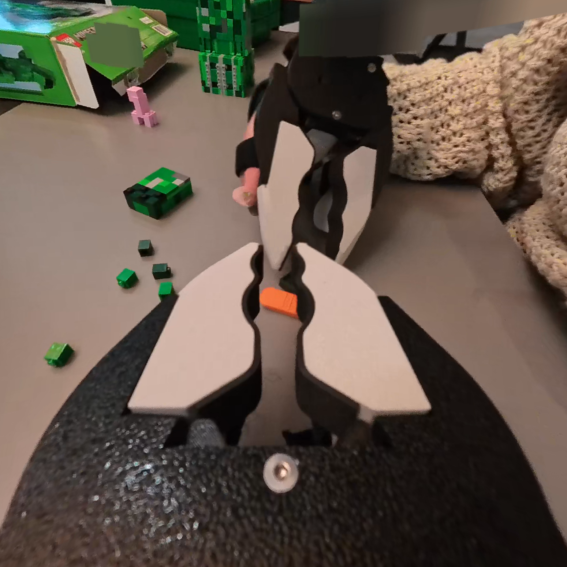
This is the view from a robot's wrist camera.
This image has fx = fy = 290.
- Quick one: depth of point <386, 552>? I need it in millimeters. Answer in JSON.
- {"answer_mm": 44}
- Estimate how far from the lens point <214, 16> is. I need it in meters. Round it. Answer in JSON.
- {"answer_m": 0.37}
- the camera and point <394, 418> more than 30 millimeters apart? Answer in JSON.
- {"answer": true}
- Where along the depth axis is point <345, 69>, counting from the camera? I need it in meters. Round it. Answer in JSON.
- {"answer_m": 0.18}
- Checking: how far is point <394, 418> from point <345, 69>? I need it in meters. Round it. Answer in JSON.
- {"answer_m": 0.20}
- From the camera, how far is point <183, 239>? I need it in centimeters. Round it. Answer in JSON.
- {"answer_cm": 23}
